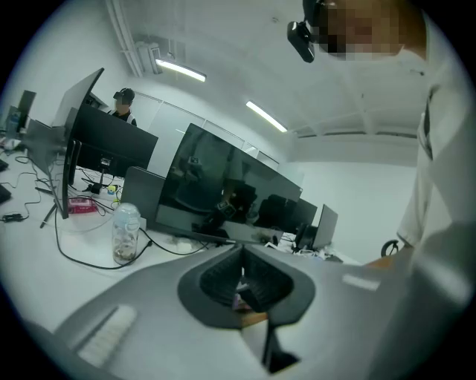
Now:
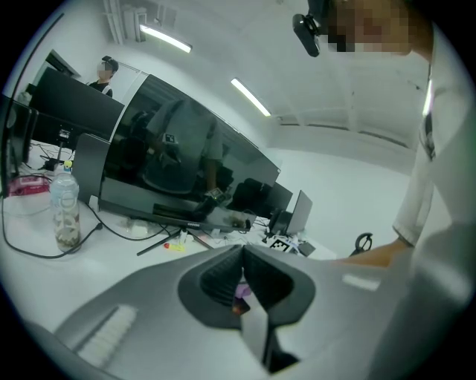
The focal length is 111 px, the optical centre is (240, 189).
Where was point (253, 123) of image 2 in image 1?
[271, 140]
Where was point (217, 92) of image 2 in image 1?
[234, 115]
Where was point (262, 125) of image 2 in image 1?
[280, 141]
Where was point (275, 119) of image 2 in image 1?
[292, 133]
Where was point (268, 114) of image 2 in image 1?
[285, 130]
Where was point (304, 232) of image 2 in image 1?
[331, 246]
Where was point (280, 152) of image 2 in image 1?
[301, 165]
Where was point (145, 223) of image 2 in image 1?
[189, 241]
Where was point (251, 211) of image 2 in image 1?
[277, 228]
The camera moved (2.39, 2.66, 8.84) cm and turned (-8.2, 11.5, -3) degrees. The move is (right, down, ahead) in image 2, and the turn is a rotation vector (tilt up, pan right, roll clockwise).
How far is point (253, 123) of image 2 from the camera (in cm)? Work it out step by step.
In image 1: (271, 140)
Lens distortion: too large to triangulate
Estimated depth ≈ 329.6 cm
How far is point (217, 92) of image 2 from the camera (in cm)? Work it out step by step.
In image 1: (234, 115)
Lens distortion: too large to triangulate
Estimated depth ≈ 235.7 cm
